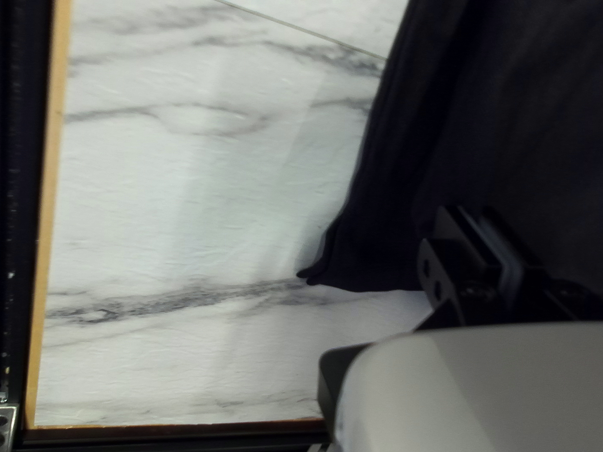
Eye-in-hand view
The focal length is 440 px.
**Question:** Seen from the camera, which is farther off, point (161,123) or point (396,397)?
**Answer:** Point (161,123)

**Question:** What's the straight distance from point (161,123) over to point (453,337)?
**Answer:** 13.9cm

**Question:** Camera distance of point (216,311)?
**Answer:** 25.0cm

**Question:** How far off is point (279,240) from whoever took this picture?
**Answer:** 22.9cm

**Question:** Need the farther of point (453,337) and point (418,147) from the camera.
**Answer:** Point (418,147)

